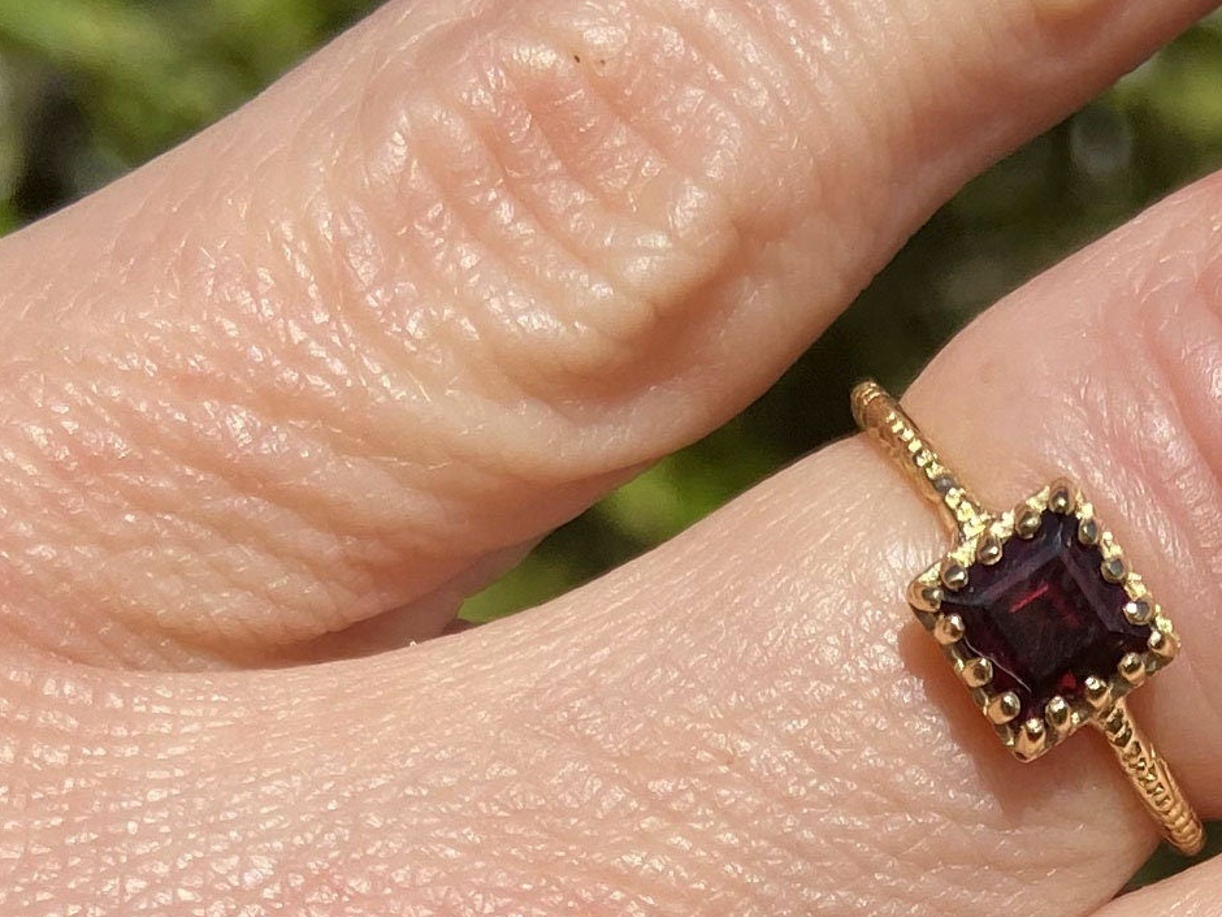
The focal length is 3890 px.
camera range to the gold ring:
0.120 metres
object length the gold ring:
0.018 metres
